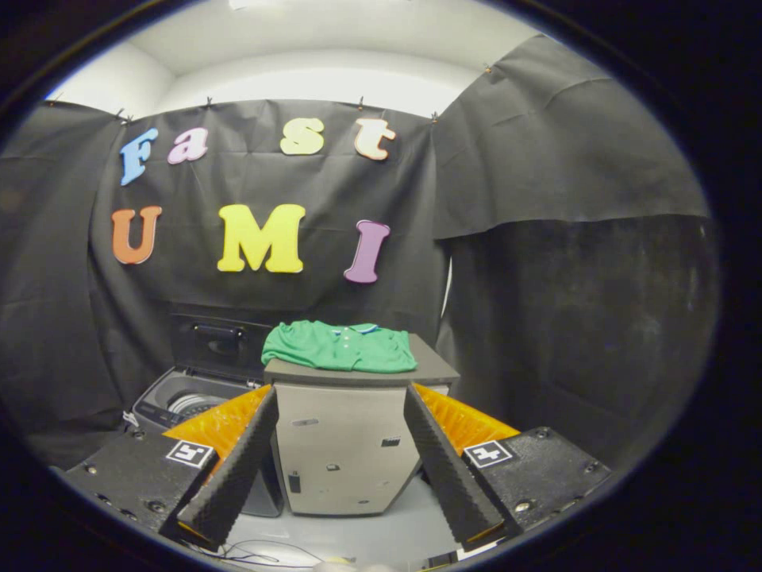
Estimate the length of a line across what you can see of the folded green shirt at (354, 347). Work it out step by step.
True size: about 32.5 cm
Endpoints: (264, 341), (410, 351)
Size in pixels = sqrt((410 - 264)^2 + (351 - 341)^2) = 146 px
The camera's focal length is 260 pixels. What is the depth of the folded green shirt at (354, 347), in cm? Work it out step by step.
Depth = focal length * true size / size in pixels = 260 * 32.5 / 146 = 57.9 cm
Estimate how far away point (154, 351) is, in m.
0.974
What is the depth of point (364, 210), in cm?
101.6
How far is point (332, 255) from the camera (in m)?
1.030
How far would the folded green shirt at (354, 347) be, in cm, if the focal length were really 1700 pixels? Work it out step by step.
Depth = focal length * true size / size in pixels = 1700 * 32.5 / 146 = 378.4 cm
